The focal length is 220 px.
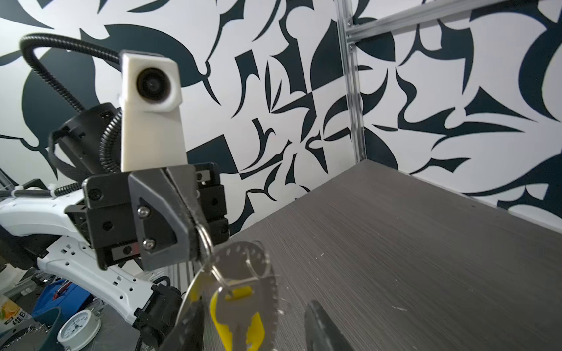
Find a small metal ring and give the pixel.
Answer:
(205, 240)

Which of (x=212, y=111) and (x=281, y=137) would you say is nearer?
(x=212, y=111)

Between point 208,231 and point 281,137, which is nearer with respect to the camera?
point 208,231

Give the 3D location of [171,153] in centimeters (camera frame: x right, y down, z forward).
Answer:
(-8.7, -1.6, 16.8)

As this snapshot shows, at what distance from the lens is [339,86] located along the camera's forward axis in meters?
0.818

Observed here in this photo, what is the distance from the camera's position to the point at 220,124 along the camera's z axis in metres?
0.671

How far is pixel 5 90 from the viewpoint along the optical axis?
0.434 metres

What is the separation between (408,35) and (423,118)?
0.673 ft

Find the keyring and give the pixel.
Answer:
[270, 292]

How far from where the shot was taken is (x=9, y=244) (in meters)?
0.299

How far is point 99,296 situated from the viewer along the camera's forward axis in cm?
37.5

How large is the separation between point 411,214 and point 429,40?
392 millimetres

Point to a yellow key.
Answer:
(223, 328)

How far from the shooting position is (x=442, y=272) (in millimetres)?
468

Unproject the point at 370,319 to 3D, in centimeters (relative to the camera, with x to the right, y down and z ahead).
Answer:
(16.3, 25.2, 42.5)

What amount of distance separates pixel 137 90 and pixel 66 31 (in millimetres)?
559

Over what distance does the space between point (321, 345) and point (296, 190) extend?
81.0 cm

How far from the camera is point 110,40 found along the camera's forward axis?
0.495 metres

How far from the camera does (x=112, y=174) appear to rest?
13.8 cm

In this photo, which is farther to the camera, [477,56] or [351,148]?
[351,148]
